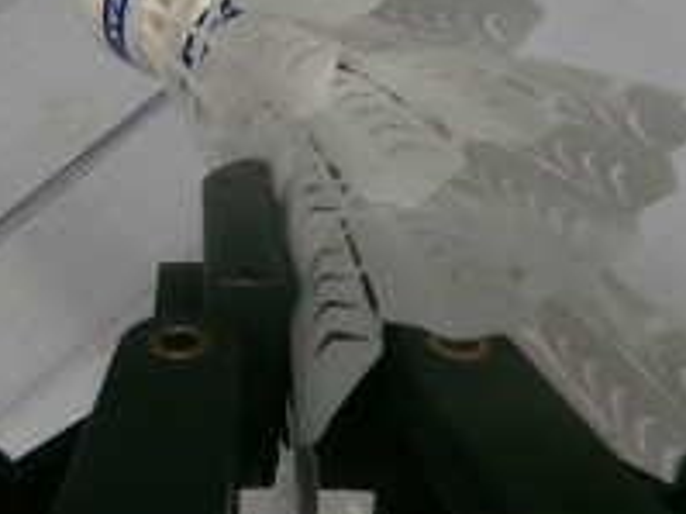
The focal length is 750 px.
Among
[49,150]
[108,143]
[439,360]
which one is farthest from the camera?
[49,150]

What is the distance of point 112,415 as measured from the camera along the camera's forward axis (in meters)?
0.061

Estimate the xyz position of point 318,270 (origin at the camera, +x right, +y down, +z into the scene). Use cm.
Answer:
(-0.3, 0.2, 8.7)

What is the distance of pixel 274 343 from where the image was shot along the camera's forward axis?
0.263 feet

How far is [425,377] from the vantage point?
71 mm

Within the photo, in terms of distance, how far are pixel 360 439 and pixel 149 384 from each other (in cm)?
2.5

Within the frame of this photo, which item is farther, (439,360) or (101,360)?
(101,360)

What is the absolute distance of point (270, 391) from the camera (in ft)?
0.265

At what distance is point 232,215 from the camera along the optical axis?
9.1 centimetres

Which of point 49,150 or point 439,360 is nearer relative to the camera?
point 439,360

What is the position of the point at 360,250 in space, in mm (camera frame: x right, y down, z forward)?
(2, -1, 90)

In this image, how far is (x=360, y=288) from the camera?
85mm

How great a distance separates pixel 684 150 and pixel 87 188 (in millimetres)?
185

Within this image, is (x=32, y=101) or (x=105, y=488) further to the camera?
(x=32, y=101)

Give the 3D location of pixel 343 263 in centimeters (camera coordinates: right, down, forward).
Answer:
(0.0, 0.1, 8.8)

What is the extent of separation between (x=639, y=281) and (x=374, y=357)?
16.0 cm

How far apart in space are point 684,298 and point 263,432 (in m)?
0.168

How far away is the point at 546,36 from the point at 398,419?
0.212m

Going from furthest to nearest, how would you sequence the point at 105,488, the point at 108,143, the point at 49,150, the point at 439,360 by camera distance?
the point at 49,150, the point at 108,143, the point at 439,360, the point at 105,488

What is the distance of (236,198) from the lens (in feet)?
0.313

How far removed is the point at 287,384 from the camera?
8.3cm

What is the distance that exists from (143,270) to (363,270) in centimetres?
15.6

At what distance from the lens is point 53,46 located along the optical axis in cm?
27.0
